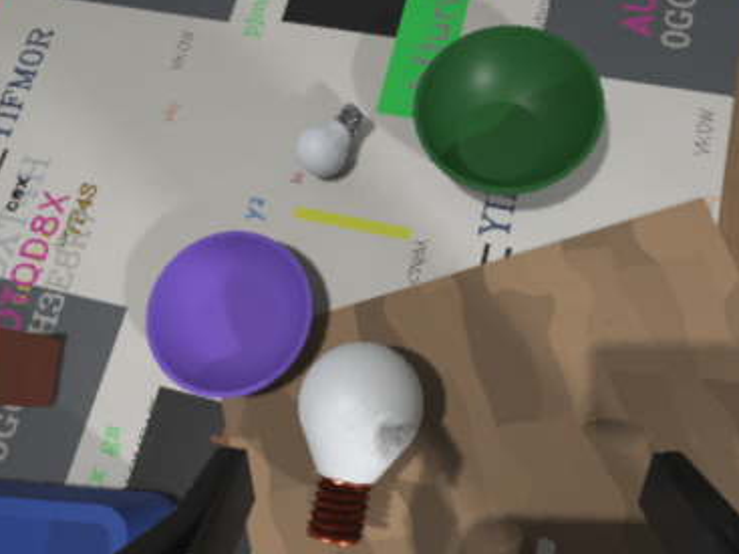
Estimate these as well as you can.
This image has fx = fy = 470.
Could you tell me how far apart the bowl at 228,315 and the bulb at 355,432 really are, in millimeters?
114 mm.
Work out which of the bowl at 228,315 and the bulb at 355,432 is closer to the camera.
The bulb.
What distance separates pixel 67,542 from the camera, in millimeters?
238 mm.
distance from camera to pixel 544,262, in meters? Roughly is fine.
0.25 m.
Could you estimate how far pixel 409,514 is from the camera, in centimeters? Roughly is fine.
22 cm.
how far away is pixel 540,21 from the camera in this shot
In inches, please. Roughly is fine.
12 in.
